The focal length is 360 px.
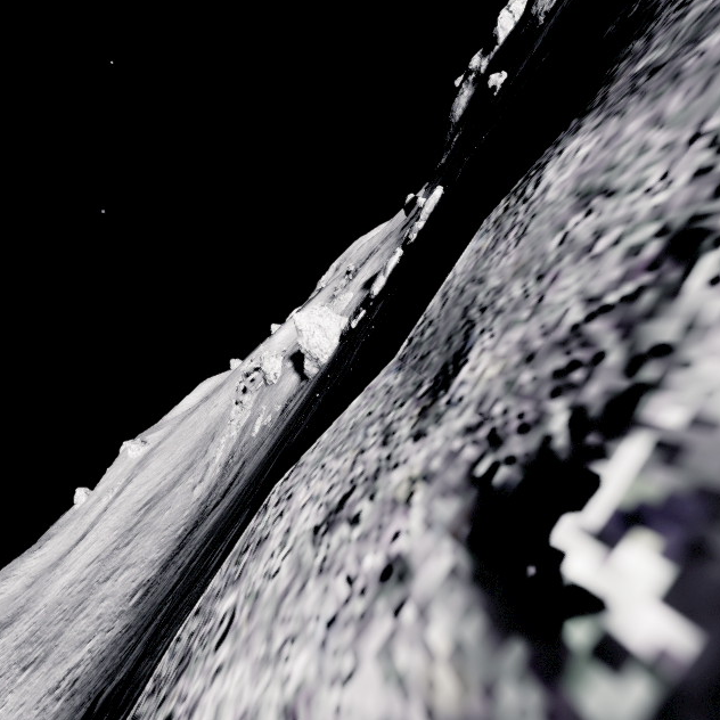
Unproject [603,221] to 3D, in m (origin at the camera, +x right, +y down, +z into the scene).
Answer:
(0.43, -0.24, 0.64)

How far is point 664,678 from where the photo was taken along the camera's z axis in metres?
0.25

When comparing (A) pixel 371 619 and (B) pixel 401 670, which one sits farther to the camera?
(A) pixel 371 619

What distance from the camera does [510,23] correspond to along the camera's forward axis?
90.1ft

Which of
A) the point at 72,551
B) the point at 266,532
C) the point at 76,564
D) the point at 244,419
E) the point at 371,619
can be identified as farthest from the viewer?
the point at 72,551

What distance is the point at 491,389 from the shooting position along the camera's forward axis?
1.99 ft

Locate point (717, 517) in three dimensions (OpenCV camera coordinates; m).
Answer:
(0.27, 0.12, 0.28)

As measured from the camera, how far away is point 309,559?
2.34 feet

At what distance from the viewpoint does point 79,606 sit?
87.1 ft

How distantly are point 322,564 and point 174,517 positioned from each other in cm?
3174

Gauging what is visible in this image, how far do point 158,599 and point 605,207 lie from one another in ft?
62.1

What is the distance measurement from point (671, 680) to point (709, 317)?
0.33 metres

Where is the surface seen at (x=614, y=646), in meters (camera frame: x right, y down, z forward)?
(0.19, 0.22, 0.28)

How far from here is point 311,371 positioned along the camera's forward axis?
1900cm

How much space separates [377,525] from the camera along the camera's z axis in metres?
0.61

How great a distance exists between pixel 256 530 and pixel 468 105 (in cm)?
3796

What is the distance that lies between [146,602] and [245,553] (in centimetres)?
2162

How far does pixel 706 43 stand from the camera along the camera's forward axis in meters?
0.64

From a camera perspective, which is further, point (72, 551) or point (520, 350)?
point (72, 551)

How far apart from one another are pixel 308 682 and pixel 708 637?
1.56 feet

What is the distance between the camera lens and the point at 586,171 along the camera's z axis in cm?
78

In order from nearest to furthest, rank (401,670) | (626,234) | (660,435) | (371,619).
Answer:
(660,435) < (401,670) < (371,619) < (626,234)

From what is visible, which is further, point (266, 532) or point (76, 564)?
point (76, 564)
